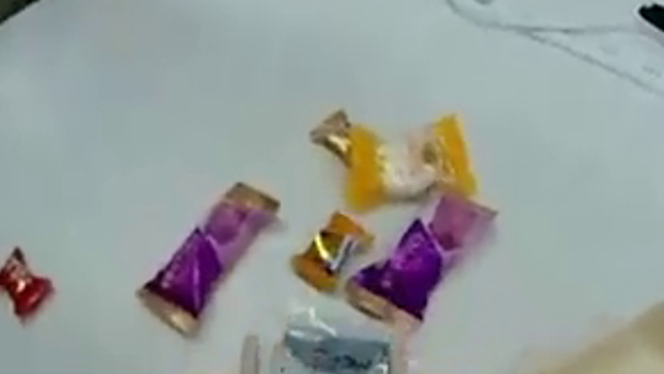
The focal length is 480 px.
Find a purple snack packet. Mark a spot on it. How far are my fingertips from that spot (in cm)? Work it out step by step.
Where the fingertips would meet: pixel (364, 355), depth ≈ 12.8 cm
Purple snack packet: pixel (395, 288), depth ≈ 22.4 cm
Forward = object depth − fingertip depth = 22.4 − 12.8 = 9.6 cm
Right of the fingertips ≈ 2.3 cm
Down from the fingertips ≈ 0.7 cm
Straight-line distance = √(forward² + right² + down²) = √(9.6² + 2.3² + 0.7²) = 9.9 cm
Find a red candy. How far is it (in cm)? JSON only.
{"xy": [26, 288], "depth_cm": 23.7}
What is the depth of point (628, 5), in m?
0.411
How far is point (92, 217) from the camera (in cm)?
28.3
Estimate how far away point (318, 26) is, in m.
0.406
